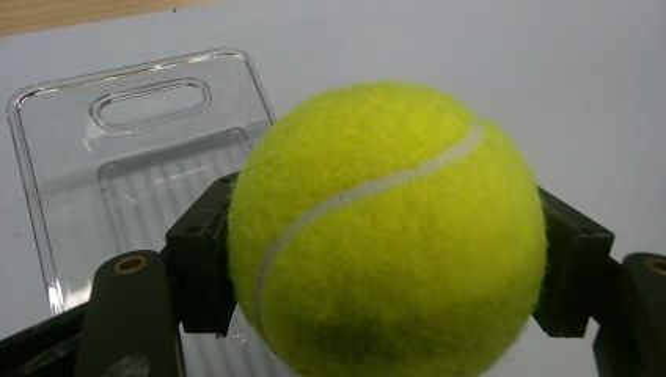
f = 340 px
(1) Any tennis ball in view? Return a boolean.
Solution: True
